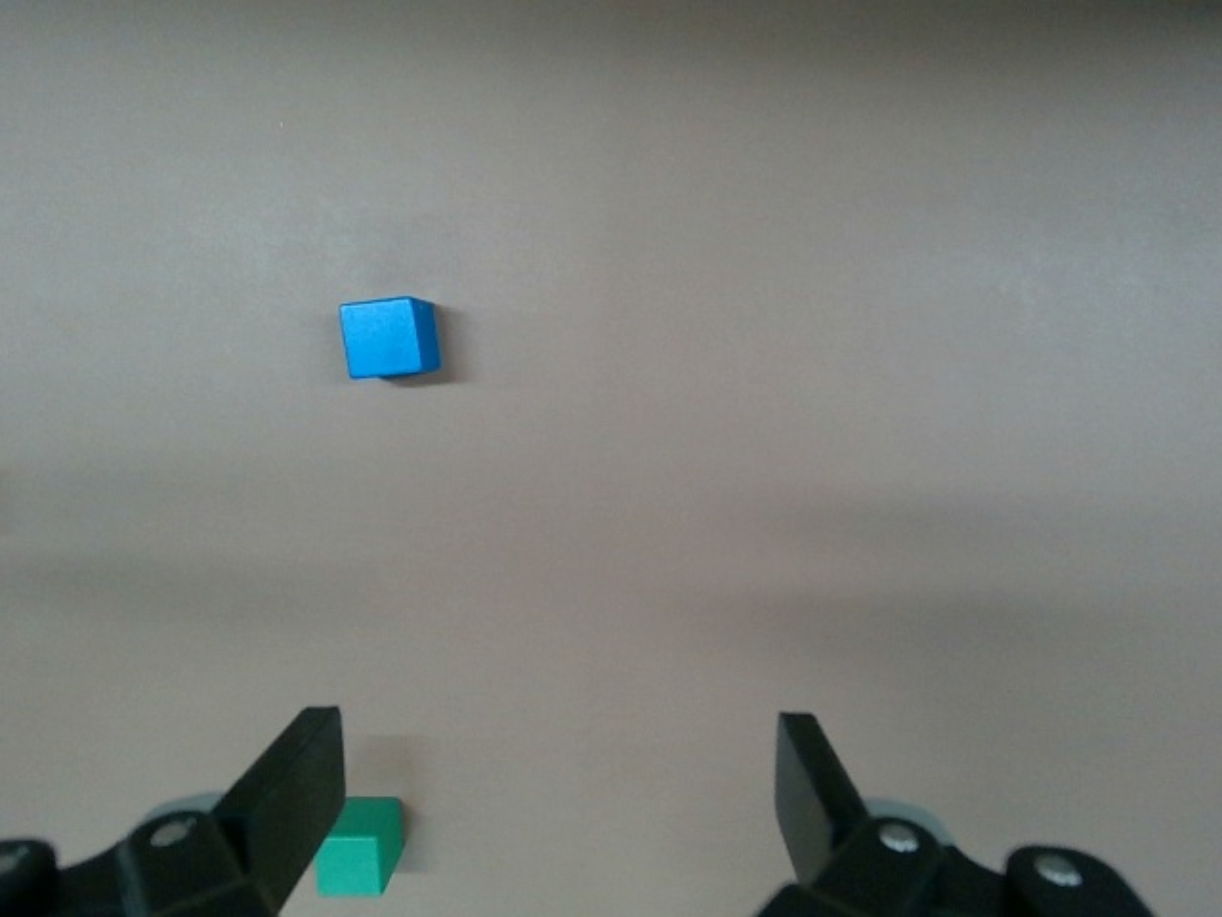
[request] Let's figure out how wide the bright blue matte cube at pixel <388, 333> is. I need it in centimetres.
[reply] about 6.0 centimetres
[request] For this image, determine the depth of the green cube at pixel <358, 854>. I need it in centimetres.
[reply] about 54.7 centimetres
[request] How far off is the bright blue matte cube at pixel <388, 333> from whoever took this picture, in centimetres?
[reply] about 47.9 centimetres
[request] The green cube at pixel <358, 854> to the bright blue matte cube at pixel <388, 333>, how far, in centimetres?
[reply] about 38.6 centimetres
